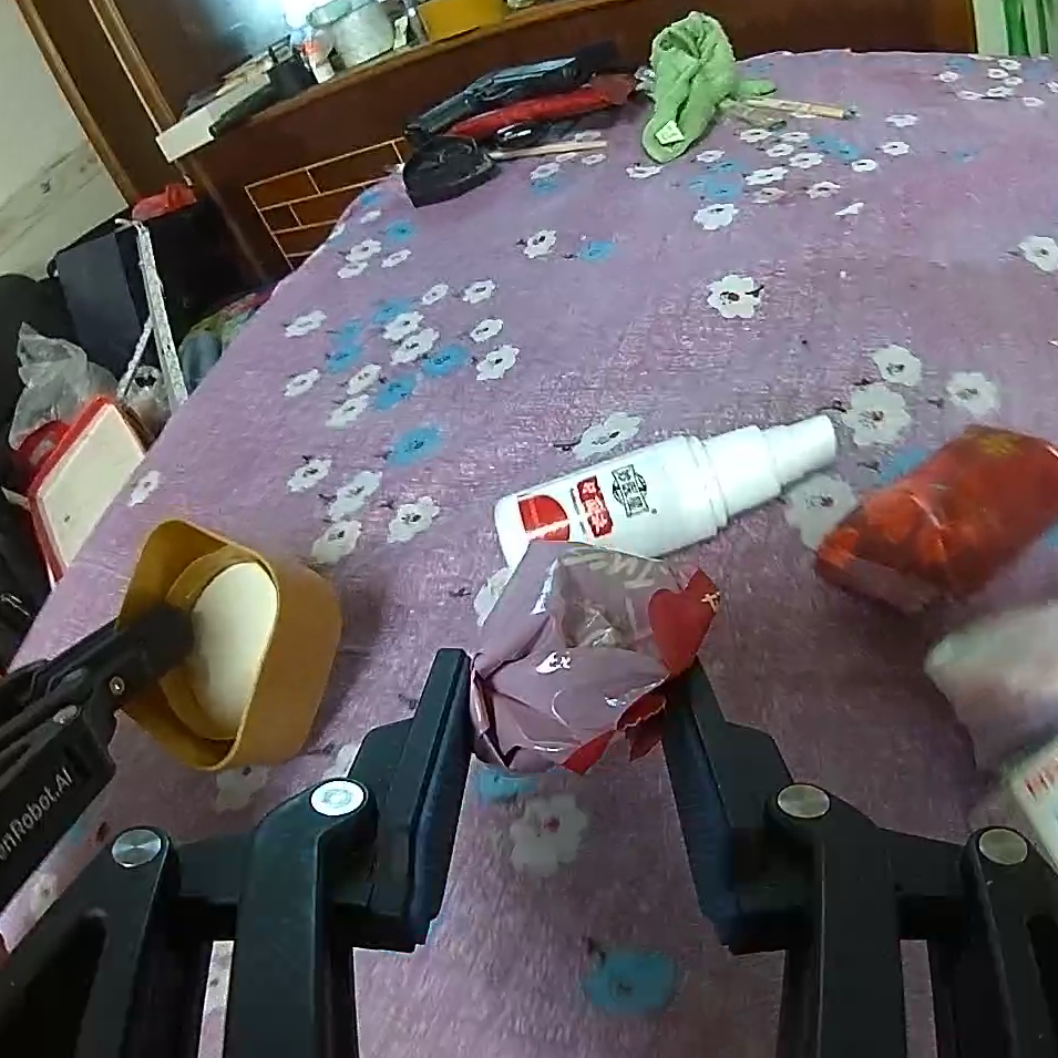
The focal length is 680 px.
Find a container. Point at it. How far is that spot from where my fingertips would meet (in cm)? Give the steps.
Where the fingertips would meet: at (567, 679), depth ~ 12.9 cm
Container: at (657, 501), depth ~ 17.6 cm
Forward = object depth - fingertip depth = 17.6 - 12.9 = 4.7 cm
Right of the fingertips ~ 2.4 cm
Down from the fingertips ~ -3.4 cm
Total distance = sqrt(forward**2 + right**2 + down**2) = sqrt(4.7**2 + 2.4**2 + (-3.4)**2) = 6.3 cm
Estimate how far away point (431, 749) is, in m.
0.09
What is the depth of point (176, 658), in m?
0.18
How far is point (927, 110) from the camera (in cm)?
36.1
